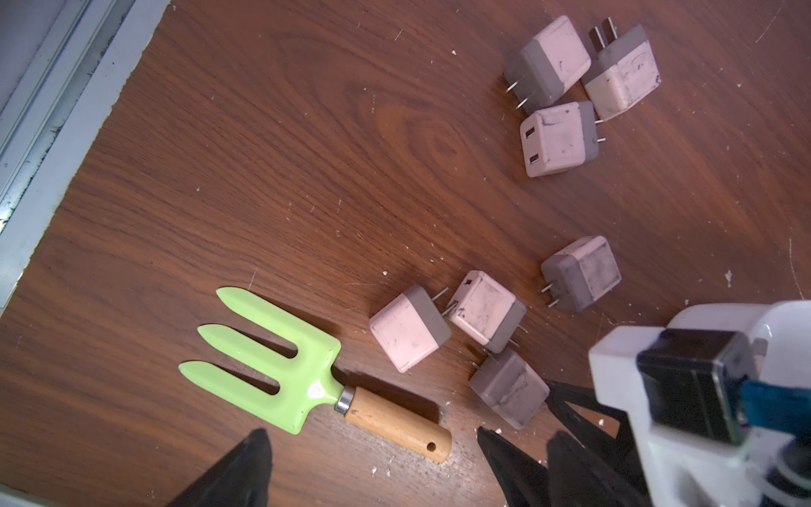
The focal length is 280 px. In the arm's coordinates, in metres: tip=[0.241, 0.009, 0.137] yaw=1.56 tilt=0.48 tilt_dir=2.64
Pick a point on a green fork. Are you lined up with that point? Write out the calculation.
Green fork: at (308, 384)
Going straight down, the gripper lands at: (366, 332)
Error right in the picture ~ -0.041 m
Error up in the picture ~ -0.027 m
Picture right, in the arm's axes = (cos(yaw), sin(yaw)) = (cos(1.56), sin(1.56)) = (0.011, 1.000)
Picture up, in the arm's axes = (-sin(yaw), cos(yaw)) = (-1.000, 0.011)
Move = error right * picture right + error up * picture up = -0.041 * (0.011, 1.000) + (-0.027) * (-1.000, 0.011) = (0.027, -0.041) m
Target = tip + move = (0.241, 0.009) + (0.027, -0.041) = (0.268, -0.032) m
Length of the move = sqrt(0.027**2 + (-0.041)**2) = 0.049 m
Lined up (within 0.02 m)? 0.049 >= 0.02, so no
